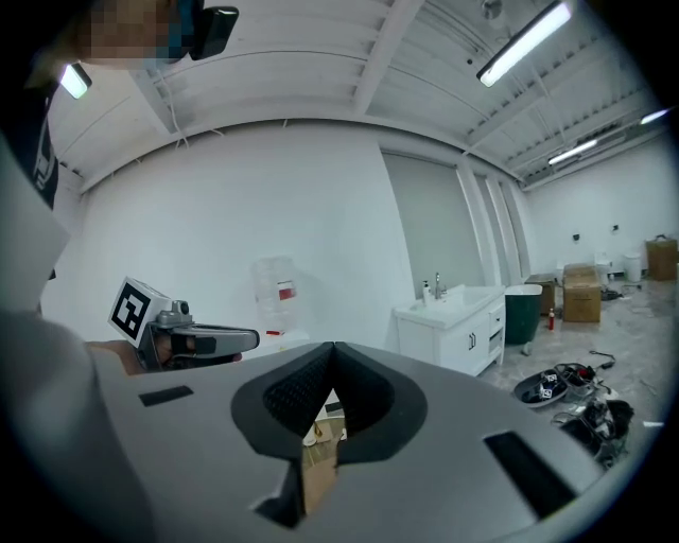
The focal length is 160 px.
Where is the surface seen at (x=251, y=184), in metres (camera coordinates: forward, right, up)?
(1.165, -0.709, 0.688)

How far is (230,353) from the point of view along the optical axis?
0.507ft

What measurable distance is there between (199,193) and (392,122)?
207.9cm

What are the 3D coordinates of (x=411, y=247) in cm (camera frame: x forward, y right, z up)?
(159.0, 78.9, 19.3)

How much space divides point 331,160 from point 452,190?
1.872 metres

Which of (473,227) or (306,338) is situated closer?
(306,338)

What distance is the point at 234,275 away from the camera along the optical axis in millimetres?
1078

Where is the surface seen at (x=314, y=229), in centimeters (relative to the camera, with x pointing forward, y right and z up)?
(123.9, -17.4, 28.8)

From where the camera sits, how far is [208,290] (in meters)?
1.020

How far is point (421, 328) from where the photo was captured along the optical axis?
1012 millimetres

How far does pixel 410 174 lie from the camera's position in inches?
68.75

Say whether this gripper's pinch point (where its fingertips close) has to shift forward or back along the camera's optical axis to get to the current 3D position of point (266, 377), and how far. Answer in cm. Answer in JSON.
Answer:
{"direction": "back", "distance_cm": 5.2}

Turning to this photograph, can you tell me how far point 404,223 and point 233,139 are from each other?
196.1 cm

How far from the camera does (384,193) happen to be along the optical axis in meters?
1.418

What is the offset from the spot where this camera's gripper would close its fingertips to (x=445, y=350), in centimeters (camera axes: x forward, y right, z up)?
(73.1, 70.3, -49.1)

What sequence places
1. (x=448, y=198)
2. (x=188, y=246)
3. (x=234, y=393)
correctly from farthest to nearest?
1. (x=448, y=198)
2. (x=188, y=246)
3. (x=234, y=393)

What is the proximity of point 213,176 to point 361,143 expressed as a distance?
4.850ft

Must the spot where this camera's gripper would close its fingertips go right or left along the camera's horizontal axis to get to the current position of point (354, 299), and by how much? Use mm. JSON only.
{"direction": "right", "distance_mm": 153}

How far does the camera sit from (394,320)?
51.27 inches

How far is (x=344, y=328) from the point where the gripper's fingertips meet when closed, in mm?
1188

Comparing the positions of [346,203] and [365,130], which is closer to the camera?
[346,203]

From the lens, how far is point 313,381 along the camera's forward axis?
3.03 inches

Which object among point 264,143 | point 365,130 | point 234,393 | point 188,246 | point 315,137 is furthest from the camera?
point 365,130

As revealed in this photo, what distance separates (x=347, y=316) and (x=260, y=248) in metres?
0.852

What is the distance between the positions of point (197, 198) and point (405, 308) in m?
2.028

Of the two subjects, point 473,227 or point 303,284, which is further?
point 473,227

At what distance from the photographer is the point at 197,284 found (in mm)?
1002
